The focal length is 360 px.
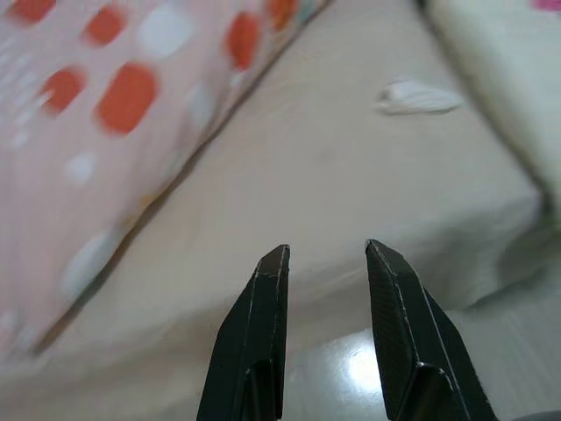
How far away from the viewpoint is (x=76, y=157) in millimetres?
328

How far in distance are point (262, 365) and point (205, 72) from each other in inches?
14.66

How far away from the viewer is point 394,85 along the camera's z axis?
1.467ft

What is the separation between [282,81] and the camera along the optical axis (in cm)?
47.2

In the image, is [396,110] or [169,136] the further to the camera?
[396,110]

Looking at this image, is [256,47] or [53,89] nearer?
[53,89]

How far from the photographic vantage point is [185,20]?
37.4 cm

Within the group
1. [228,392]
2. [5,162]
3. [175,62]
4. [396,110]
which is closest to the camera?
[228,392]

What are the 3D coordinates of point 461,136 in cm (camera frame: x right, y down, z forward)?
(20.3, -8.5, 40.9)

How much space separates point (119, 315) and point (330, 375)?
43.3 centimetres

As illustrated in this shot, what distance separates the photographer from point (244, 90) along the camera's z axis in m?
0.466

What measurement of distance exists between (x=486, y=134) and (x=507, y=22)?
140mm

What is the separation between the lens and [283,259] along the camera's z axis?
0.103 meters

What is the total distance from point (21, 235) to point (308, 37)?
16.48 inches

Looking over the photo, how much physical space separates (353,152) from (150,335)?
0.986ft

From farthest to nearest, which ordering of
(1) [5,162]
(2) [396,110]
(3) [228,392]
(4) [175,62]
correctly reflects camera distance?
(2) [396,110] → (4) [175,62] → (1) [5,162] → (3) [228,392]

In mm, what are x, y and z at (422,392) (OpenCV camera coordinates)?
(27, 36, 70)

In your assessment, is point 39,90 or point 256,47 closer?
point 39,90

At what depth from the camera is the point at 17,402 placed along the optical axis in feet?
1.289

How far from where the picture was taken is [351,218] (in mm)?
387

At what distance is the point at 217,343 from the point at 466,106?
0.427 m

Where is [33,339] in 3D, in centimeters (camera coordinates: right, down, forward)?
(-24.2, 12.5, 34.3)

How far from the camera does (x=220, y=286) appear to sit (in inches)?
14.65
